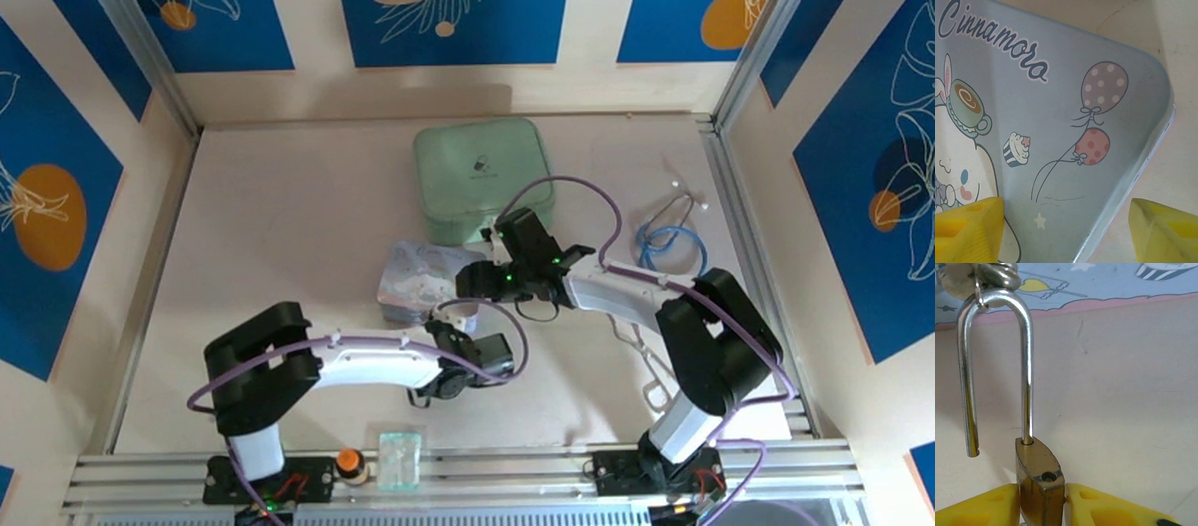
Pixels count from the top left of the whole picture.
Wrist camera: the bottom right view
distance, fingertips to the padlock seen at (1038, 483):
17 mm
